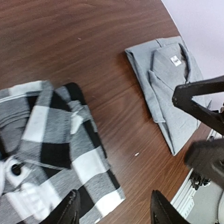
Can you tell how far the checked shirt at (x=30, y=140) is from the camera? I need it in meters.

I'd estimate 0.145 meters.

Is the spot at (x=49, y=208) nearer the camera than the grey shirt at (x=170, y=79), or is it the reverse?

That would be the spot at (x=49, y=208).

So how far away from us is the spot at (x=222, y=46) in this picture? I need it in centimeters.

Estimated at 38.5 centimeters.

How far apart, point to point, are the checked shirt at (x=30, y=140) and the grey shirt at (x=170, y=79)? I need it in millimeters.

Straight line: 271 millimeters.

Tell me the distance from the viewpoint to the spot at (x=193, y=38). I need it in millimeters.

Roughly 425 millimeters from the viewpoint.

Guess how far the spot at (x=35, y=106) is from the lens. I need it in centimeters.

Somewhere near 15.6 centimeters.

